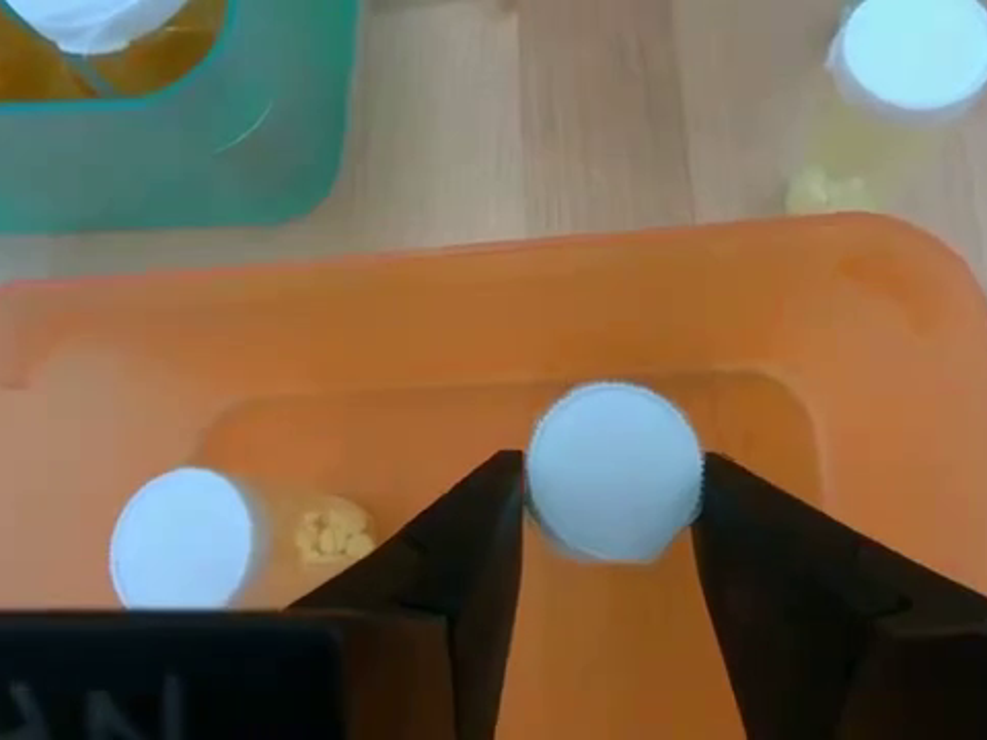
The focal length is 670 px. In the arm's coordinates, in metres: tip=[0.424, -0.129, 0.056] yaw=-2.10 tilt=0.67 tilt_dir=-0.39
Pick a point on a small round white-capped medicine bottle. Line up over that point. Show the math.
Small round white-capped medicine bottle: pixel (615, 471)
Going straight down, the gripper lands at: (607, 493)
Offset right in the picture ≈ 0.002 m
Offset up in the picture ≈ 0.001 m
Picture right, in the arm's axes = (cos(yaw), sin(yaw)) = (cos(-2.10), sin(-2.10)) = (-0.505, -0.863)
Picture up, in the arm's axes = (-sin(yaw), cos(yaw)) = (0.863, -0.505)
Move = offset right × picture right + offset up × picture up = 0.002 × (-0.505, -0.863) + 0.001 × (0.863, -0.505) = (0.000, -0.002) m
Goal = tip + move = (0.424, -0.129) + (0.000, -0.002) = (0.424, -0.131) m
Length of the move = √(0.000² + (-0.002)²) = 0.002 m
Lined up before moving (within 0.02 m)? 0.002 < 0.02, so yes
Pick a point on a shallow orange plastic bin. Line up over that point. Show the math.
Shallow orange plastic bin: pixel (870, 371)
Going straight down, the gripper lands at: (607, 493)
Offset right in the picture ≈ 0.058 m
Offset up in the picture ≈ 0.030 m
Picture right, in the arm's axes = (cos(yaw), sin(yaw)) = (cos(-2.10), sin(-2.10)) = (-0.505, -0.863)
Picture up, in the arm's axes = (-sin(yaw), cos(yaw)) = (0.863, -0.505)
Move = offset right × picture right + offset up × picture up = 0.058 × (-0.505, -0.863) + 0.030 × (0.863, -0.505) = (-0.003, -0.065) m
Goal = tip + move = (0.424, -0.129) + (-0.003, -0.065) = (0.421, -0.194) m
Length of the move = √((-0.003)² + (-0.065)²) = 0.065 m
Lined up before moving (within 0.02 m)? 0.065 ≥ 0.02, so no
